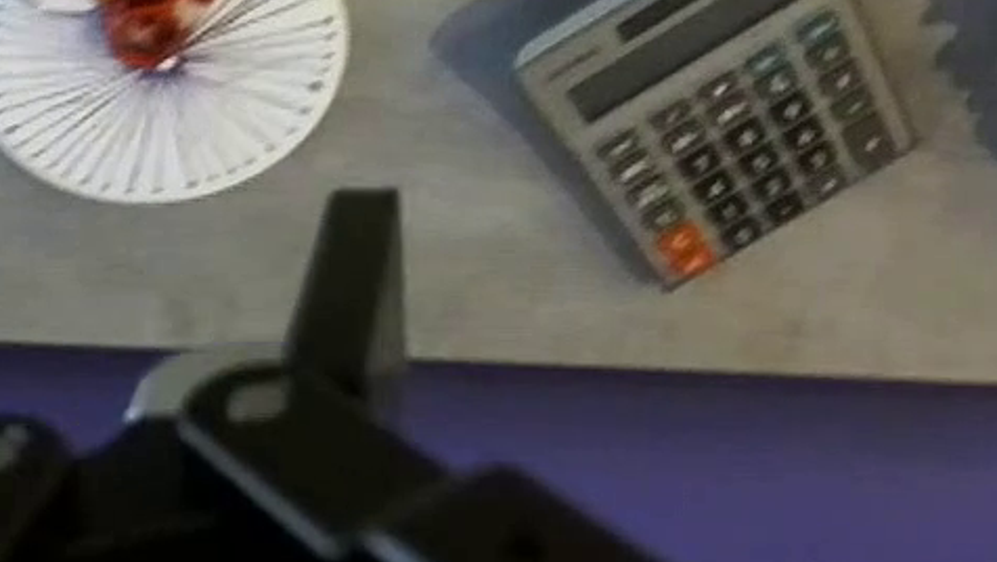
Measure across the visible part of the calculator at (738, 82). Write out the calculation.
True size: about 10.1 cm
Endpoints: (585, 180), (855, 8)
Size in the image = sqrt((855 - 585)^2 + (180 - 8)^2) = 320 px
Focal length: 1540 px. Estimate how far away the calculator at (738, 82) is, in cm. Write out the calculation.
Distance = focal length * true size / size in the image = 1540 * 10.1 / 320 = 48.6 cm
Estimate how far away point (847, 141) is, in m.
0.523
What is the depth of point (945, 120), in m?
0.545
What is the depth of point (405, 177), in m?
0.492
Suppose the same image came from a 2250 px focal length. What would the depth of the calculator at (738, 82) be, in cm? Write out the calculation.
Distance = focal length * true size / size in the image = 2250 * 10.1 / 320 = 71.0 cm
